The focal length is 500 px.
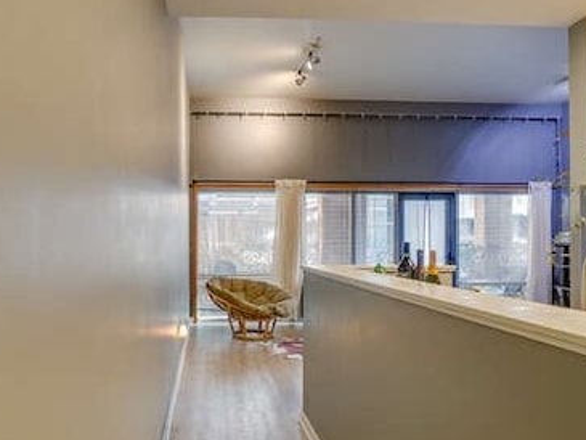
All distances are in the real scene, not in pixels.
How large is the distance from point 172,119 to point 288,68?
2.54 m

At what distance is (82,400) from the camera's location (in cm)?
107

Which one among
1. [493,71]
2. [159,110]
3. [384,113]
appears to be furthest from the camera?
[384,113]

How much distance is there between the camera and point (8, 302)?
2.23 ft

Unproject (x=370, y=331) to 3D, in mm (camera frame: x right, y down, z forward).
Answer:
(309, 457, 2043)

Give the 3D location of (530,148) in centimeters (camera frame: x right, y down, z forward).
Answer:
(352, -105, 784)

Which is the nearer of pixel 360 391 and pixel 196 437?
pixel 360 391

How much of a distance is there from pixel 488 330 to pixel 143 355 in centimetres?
140

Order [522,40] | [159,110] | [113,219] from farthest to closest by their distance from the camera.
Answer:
[522,40] > [159,110] > [113,219]

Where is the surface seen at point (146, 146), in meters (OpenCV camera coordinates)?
(-0.67, -0.33, 2.26)

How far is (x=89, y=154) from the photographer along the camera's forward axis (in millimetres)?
1162

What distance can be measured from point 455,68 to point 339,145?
1.86 meters

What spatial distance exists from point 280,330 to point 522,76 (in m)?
4.45

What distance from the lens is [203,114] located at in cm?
710

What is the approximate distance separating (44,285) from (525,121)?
8186 millimetres

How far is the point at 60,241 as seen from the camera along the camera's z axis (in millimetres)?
914

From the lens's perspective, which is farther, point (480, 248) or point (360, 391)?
point (480, 248)

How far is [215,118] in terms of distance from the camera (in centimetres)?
714

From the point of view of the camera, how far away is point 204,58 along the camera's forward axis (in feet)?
18.1

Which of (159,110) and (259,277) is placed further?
(259,277)

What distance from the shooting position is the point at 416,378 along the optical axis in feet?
5.23

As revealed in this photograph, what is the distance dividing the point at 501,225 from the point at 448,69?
9.13 feet

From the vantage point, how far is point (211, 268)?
23.4 ft
